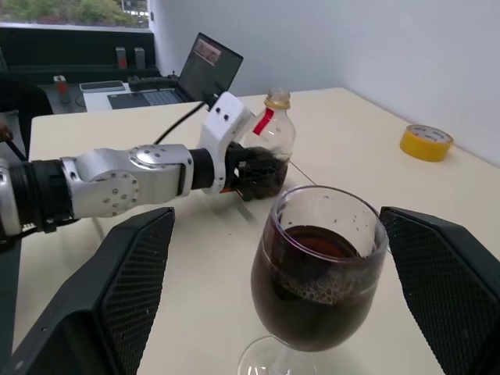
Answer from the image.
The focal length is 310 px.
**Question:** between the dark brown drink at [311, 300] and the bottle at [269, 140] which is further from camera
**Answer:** The bottle

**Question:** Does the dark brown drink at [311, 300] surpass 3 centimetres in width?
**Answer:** Yes

